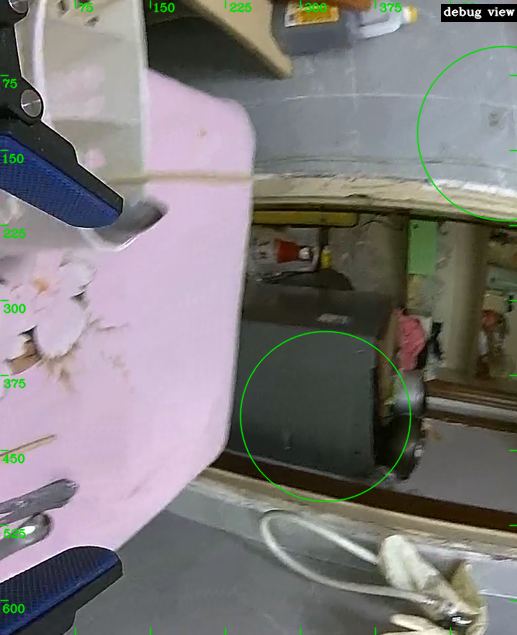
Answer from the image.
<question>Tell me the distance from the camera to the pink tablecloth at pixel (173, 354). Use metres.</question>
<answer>0.44 m</answer>
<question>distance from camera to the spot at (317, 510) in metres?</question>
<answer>0.87 m</answer>
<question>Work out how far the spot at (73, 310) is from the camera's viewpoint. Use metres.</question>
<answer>0.31 m</answer>
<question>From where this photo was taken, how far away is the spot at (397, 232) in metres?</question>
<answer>1.83 m</answer>
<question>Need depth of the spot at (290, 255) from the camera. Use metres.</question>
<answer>1.74 m</answer>
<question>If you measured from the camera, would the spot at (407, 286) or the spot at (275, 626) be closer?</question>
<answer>the spot at (275, 626)</answer>
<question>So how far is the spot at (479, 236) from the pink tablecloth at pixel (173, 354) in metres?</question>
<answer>1.82 m</answer>
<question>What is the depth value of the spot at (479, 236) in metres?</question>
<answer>1.76 m</answer>
